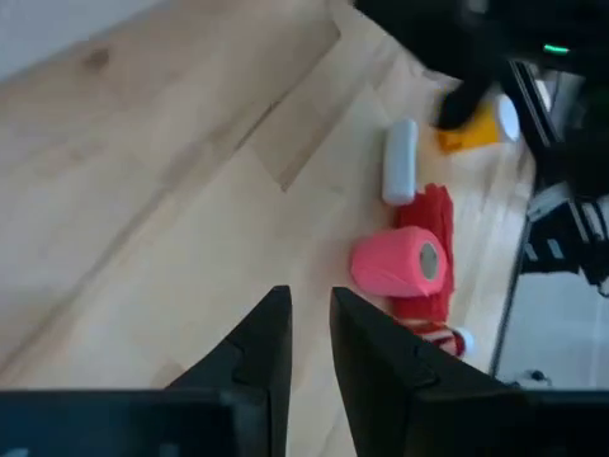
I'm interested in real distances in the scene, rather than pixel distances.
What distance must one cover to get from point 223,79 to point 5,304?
0.562ft

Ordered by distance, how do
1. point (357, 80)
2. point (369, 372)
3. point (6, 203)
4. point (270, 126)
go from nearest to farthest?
point (369, 372) → point (6, 203) → point (270, 126) → point (357, 80)

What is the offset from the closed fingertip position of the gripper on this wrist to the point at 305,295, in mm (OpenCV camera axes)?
(-2, 25, 169)

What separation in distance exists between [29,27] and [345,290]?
18.3cm

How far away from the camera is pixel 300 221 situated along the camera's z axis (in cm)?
28.3

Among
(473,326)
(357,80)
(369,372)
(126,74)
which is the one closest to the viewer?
(369,372)

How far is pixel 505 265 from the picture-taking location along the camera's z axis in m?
0.523

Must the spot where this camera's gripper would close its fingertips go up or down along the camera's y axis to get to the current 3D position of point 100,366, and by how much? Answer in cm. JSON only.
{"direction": "down", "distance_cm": 4.4}

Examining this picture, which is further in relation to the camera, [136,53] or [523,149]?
[523,149]

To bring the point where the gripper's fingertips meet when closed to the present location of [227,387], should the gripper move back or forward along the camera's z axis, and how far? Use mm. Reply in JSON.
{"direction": "back", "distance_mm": 53}

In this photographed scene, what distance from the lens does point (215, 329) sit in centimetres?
22.7

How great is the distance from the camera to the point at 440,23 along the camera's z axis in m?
0.255

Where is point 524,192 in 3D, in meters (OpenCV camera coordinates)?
(0.311, -0.051, 0.605)

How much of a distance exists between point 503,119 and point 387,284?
0.215 m

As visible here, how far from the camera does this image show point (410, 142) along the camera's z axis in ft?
1.160

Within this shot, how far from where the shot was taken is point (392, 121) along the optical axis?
0.381 meters

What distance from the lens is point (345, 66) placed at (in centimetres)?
34.3

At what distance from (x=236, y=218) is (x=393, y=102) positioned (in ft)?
0.712

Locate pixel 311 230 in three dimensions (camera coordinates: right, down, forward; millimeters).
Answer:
(4, 1, 290)

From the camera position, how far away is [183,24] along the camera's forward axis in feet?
0.775

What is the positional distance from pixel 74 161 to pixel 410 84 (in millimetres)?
331

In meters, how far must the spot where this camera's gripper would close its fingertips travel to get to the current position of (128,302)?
0.124

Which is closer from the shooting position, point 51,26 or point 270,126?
point 51,26

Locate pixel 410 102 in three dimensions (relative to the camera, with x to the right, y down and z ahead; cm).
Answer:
(10.3, -12.3, 41.0)

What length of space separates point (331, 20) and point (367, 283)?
0.698 feet

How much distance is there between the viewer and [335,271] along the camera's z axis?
0.302 m
